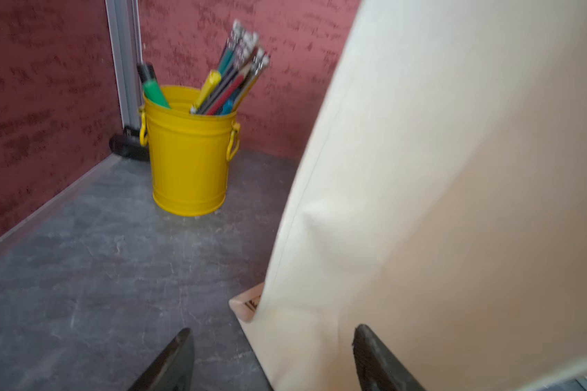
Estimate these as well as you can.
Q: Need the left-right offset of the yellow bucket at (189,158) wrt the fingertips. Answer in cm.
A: 8.9 centimeters to the left
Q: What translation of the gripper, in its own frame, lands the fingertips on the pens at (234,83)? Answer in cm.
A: 3.8 centimeters to the left, 8.5 centimeters up and 18.3 centimeters forward
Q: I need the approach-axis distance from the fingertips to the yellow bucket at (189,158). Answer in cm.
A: 17.6 centimeters
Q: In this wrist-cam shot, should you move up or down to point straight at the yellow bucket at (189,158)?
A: Up
